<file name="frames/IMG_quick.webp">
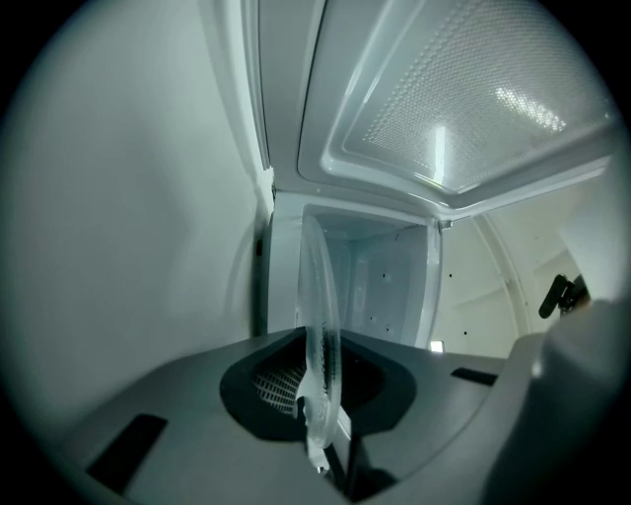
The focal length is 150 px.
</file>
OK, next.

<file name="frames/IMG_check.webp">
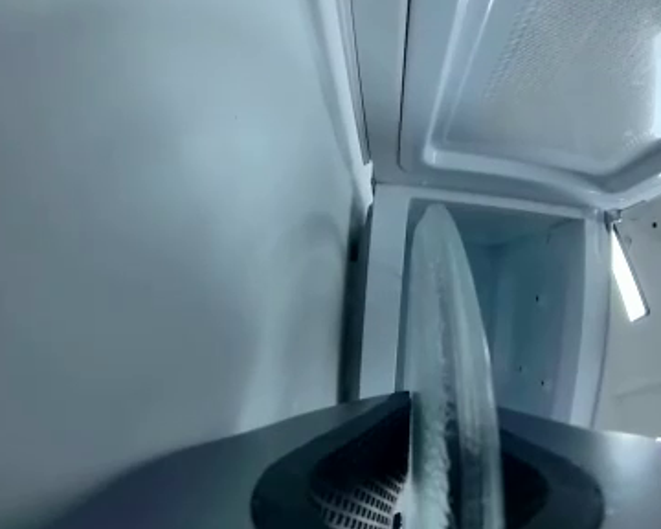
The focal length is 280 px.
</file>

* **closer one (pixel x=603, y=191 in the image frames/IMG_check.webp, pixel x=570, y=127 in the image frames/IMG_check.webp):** pixel x=570, y=127 in the image frames/IMG_check.webp
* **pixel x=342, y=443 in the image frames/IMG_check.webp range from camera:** 2.8 in
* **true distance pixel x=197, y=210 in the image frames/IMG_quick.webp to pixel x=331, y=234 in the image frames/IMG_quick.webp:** 13.1 in
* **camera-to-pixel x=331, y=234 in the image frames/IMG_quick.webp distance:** 14.6 in
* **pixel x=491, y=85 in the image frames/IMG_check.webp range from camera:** 4.0 in
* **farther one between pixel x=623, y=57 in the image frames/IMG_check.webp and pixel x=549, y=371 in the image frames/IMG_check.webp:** pixel x=549, y=371 in the image frames/IMG_check.webp
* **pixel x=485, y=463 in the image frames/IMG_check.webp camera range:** 2.3 in
